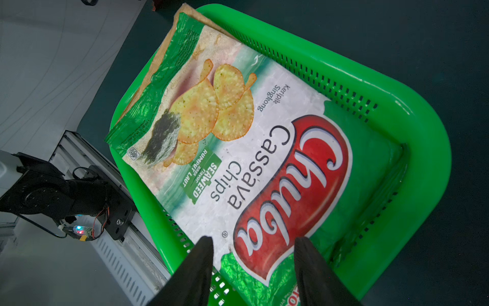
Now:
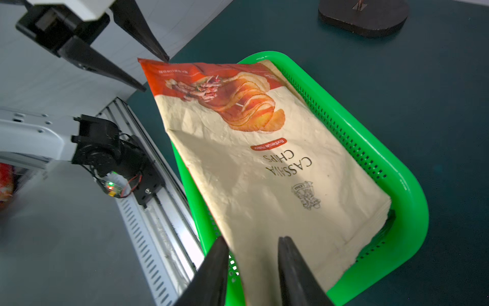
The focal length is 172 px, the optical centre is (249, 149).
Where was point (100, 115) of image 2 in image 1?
[53, 156]
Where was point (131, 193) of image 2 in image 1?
[103, 231]
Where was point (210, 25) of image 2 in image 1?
[143, 13]
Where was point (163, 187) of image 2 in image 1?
[136, 211]
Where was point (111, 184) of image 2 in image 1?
[79, 228]
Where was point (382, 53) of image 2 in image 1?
out of view
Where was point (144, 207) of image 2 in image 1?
[122, 241]
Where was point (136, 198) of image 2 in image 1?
[110, 234]
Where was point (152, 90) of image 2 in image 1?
moved
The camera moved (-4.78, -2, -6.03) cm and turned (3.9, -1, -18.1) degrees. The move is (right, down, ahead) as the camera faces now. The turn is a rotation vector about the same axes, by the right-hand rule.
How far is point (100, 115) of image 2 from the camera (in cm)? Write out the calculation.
Same point in image 1: (53, 156)
Lens distortion: small
With the camera's turn undone = (53, 156) rotated by (-3.9, 1, 18.1) degrees = (67, 108)
Parallax in x = 67 - 100 = -33 px
Pixels from centre = 67 - 249 = -182 px
Depth = (focal length * move right - pixels from centre * move ahead) / parallax = (172 * (-4.78) - (-182) * (-6.03)) / (-33) = (-822.16 - 1097.46) / (-33) = -1919.62 / (-33) = 58.2 cm
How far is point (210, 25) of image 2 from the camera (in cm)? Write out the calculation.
Same point in image 1: (143, 13)
Lens distortion: small, but non-square pixels can throw off triangulation
Estimated depth: about 65.2 cm
